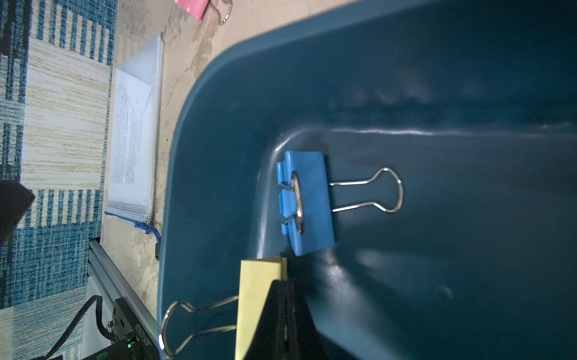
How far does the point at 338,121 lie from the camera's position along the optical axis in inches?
4.40

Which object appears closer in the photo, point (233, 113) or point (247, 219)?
point (233, 113)

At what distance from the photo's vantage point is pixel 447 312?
0.09 metres

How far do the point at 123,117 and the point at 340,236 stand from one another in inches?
14.94

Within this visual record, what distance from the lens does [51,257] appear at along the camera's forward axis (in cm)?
41.9

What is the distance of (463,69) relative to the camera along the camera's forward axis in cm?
6.5

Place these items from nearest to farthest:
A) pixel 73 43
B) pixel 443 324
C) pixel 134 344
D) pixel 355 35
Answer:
pixel 355 35, pixel 443 324, pixel 134 344, pixel 73 43

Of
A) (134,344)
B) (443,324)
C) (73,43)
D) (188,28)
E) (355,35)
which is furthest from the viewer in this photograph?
(73,43)

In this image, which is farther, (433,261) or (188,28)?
(188,28)

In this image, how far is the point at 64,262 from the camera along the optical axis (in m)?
0.44

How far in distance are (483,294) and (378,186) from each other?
5.6 centimetres

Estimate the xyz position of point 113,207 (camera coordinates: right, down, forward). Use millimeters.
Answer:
(-264, 43, 312)

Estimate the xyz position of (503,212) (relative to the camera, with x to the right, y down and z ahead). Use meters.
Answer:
(0.084, 0.012, 0.078)

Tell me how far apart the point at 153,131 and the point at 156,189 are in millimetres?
71

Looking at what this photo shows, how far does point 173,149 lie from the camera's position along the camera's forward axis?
0.10 meters

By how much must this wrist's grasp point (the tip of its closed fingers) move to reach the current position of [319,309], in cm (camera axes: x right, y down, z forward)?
(2.0, 2.4, 2.8)

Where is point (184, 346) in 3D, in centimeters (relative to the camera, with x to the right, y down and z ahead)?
(-5.5, 8.5, 11.0)

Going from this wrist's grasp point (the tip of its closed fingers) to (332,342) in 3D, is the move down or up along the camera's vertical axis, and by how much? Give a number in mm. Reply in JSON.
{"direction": "down", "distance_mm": 38}

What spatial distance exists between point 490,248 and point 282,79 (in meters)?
0.11

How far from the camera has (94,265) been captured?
43.8cm

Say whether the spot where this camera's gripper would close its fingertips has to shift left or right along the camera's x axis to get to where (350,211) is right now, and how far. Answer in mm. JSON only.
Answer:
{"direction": "right", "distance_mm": 36}

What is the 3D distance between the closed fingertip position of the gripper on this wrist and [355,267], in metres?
0.04

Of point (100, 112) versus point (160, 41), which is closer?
point (160, 41)

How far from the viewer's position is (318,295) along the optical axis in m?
0.12

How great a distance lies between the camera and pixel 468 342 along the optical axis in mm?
83

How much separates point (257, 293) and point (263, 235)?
0.04 metres

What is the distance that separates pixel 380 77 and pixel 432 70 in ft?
0.05
